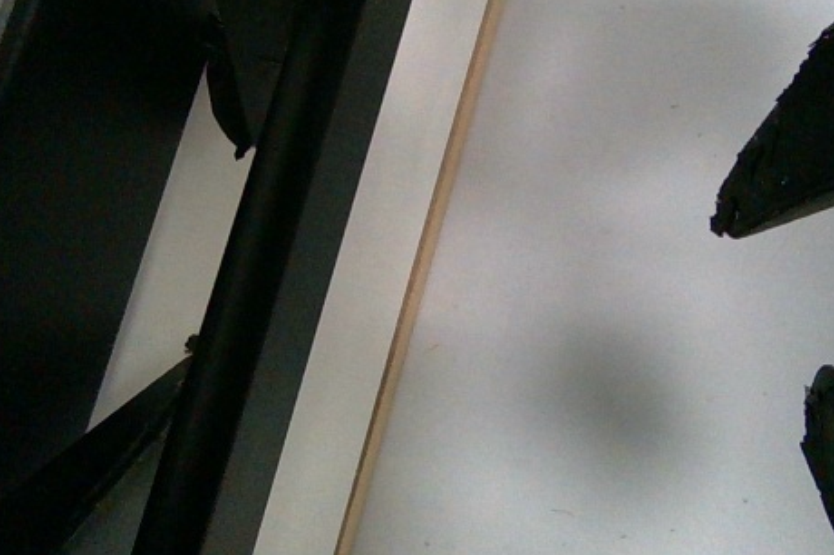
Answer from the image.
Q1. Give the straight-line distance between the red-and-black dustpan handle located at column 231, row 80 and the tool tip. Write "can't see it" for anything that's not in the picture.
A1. can't see it

